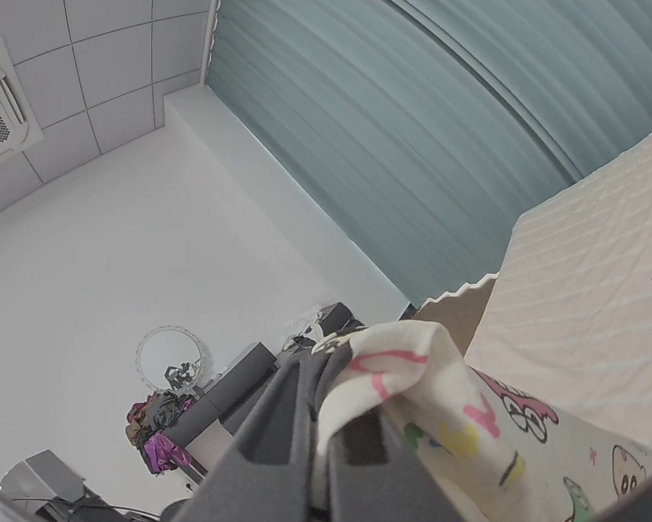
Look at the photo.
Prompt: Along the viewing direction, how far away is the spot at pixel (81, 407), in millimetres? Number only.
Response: 1556

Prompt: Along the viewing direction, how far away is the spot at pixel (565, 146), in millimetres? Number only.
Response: 1005

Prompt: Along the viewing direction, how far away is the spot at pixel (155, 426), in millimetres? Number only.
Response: 1478

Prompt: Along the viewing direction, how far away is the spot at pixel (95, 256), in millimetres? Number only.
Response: 1873

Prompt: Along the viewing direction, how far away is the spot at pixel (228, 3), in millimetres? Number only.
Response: 1541

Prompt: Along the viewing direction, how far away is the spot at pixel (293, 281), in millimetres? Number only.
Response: 2438

